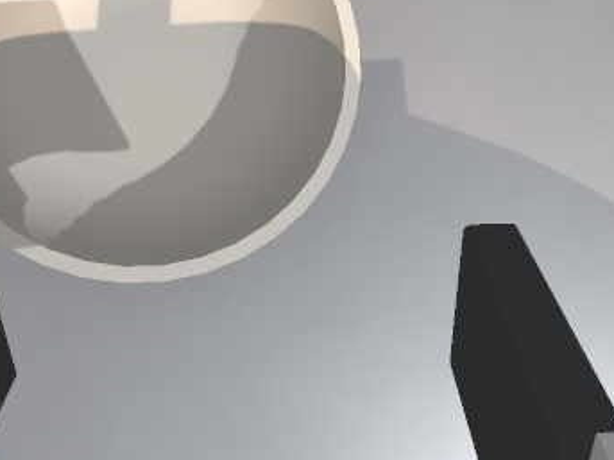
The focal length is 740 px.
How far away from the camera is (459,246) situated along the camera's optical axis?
0.558 feet

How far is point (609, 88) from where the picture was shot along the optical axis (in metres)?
0.181

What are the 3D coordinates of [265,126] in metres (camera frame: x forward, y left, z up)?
(0.159, 0.009, 0.023)

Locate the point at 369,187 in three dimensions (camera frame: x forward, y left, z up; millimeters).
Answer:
(168, -14, 10)

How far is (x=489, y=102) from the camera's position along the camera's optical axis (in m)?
0.175

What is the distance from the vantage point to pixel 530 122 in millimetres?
176

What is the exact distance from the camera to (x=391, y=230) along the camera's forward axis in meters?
0.168

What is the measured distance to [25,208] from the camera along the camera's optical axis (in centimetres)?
14.1

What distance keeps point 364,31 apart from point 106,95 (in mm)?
61

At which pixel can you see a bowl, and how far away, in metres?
(129, 79), 0.158 metres

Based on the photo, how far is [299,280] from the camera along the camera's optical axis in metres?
0.163

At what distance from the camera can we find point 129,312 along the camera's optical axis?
0.513 feet
